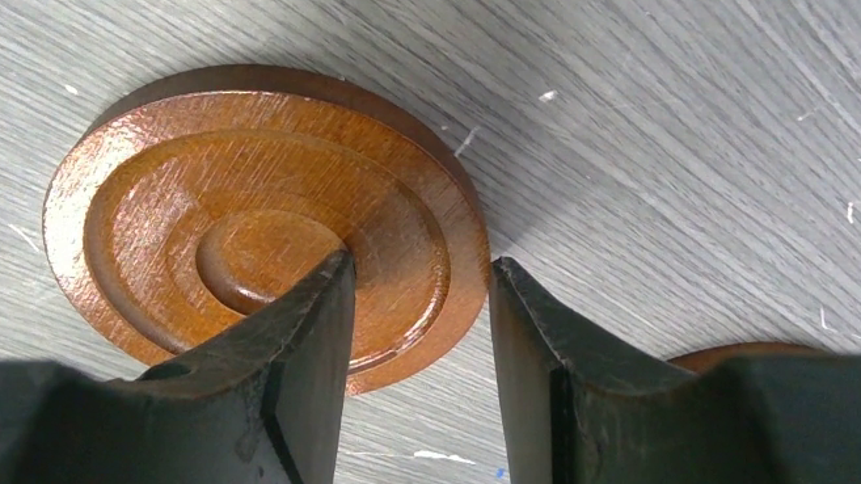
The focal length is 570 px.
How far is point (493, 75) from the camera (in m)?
0.12
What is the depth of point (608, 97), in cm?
12.7
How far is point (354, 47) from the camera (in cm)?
11.7
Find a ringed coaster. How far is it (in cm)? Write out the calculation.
Position in the image: (252, 167)
Edges: (49, 192), (488, 254)
Span in pixels = √((488 - 49)² + (254 - 192)²) = 443 px
Actual span ≈ 10.2 cm
Distance from the camera = focal length × actual span / span in pixels = 570 × 10.2 / 443 = 13.1 cm
